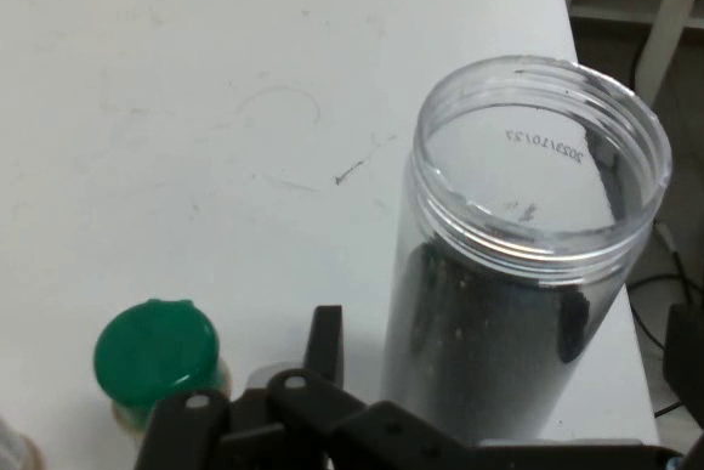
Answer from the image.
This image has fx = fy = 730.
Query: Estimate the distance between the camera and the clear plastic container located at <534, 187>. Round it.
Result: About 19 centimetres
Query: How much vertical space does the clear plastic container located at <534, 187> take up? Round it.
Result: About 18 centimetres
